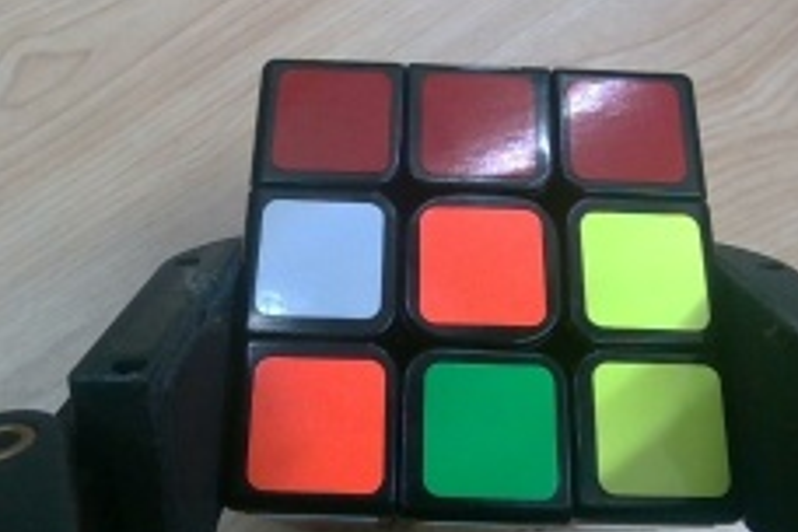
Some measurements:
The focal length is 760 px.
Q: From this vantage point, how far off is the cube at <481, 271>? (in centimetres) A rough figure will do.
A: 9 cm.
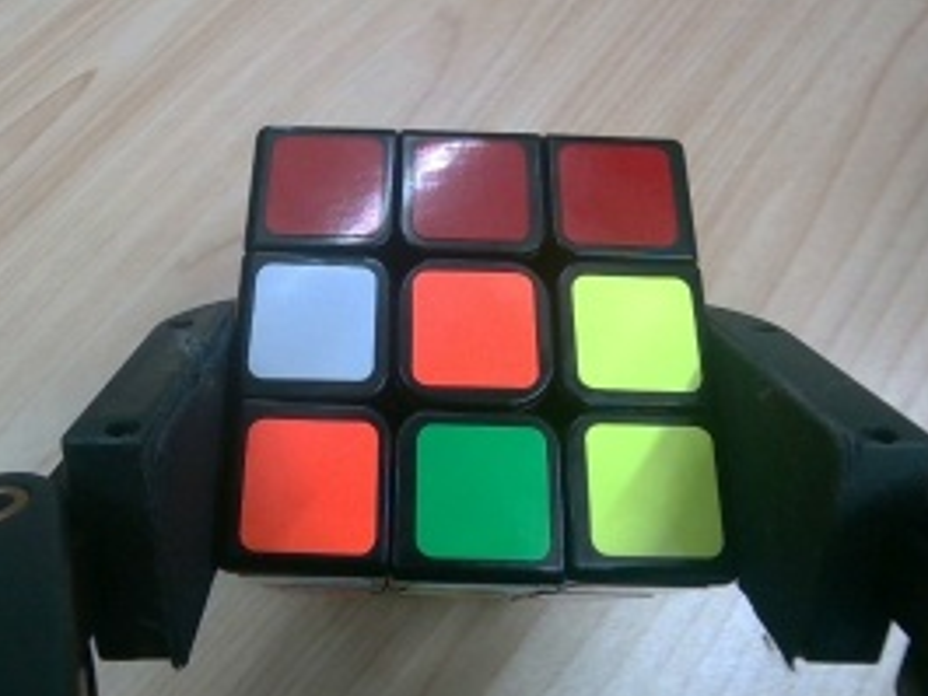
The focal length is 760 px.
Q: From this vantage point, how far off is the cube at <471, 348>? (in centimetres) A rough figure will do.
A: 9 cm.
